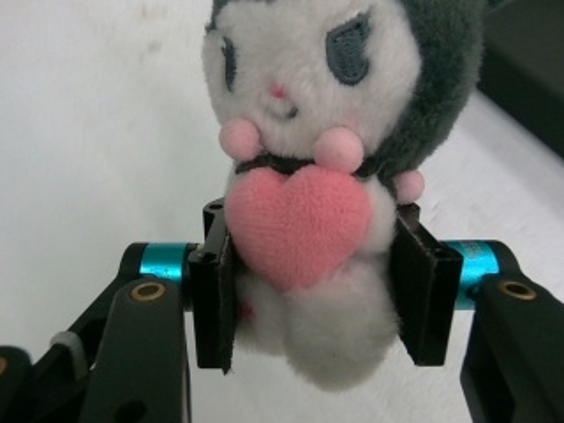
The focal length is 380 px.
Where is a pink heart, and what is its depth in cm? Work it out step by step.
Pixel: (296, 215)
Edge pixels: (230, 230), (369, 225)
Size in the image = √((369 - 230)² + (230 - 225)²) = 139 px
Physical size ≈ 2.9 cm
Depth = focal length · physical size / size in the image = 380 · 2.9 / 139 = 7.9 cm
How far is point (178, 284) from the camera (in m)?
0.071
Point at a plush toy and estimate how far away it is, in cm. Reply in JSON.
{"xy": [341, 74], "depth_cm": 7.2}
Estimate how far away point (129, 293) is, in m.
0.067
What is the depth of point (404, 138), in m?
0.077
